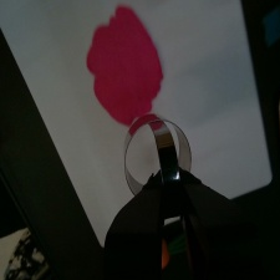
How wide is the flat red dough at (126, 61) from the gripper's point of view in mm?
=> 83 mm
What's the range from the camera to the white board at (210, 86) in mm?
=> 240 mm
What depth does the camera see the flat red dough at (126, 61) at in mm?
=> 239 mm
